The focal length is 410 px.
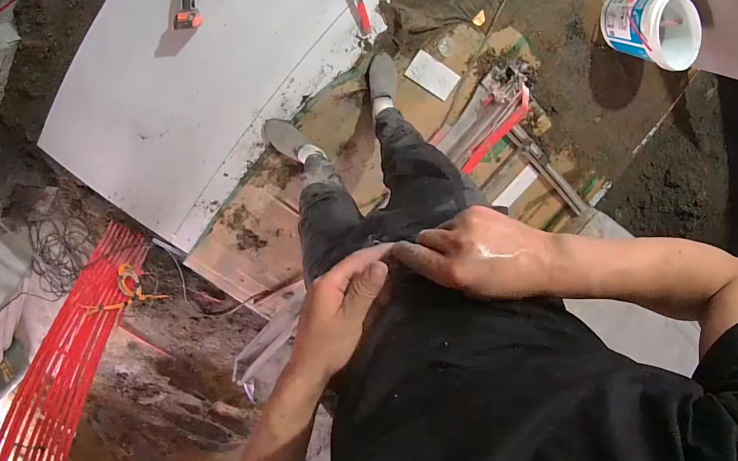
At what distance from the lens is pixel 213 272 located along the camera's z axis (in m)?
1.778

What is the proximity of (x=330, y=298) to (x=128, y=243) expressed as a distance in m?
1.708

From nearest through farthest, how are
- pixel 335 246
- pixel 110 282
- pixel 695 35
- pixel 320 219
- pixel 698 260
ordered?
pixel 698 260 → pixel 335 246 → pixel 320 219 → pixel 695 35 → pixel 110 282

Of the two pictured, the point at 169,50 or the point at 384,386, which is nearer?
the point at 384,386

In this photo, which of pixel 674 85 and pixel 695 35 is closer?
pixel 695 35

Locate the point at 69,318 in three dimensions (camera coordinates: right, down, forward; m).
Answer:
(-1.274, 0.407, 1.352)

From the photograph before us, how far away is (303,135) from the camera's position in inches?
58.68

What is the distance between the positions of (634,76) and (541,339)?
2.064m

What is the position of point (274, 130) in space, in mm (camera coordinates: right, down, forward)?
(-358, -373, 1472)

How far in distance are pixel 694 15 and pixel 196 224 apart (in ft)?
7.858

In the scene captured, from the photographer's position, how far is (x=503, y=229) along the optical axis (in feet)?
1.195

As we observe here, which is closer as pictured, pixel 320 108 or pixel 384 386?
pixel 384 386

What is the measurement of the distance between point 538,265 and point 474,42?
133.1 centimetres

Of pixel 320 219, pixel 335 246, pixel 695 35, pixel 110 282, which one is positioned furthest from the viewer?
pixel 110 282

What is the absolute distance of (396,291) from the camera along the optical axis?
416mm

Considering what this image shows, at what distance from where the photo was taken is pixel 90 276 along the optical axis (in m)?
1.601

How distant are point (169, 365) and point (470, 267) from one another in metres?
2.435

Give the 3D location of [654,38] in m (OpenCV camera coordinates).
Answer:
(1.158, -0.747, 1.191)

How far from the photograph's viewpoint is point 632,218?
6.869 ft

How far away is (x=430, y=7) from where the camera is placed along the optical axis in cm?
133.9

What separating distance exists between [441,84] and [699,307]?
1.302 meters

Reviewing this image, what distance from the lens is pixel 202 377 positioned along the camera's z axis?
226.7 centimetres

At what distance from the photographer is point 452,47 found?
4.580 feet
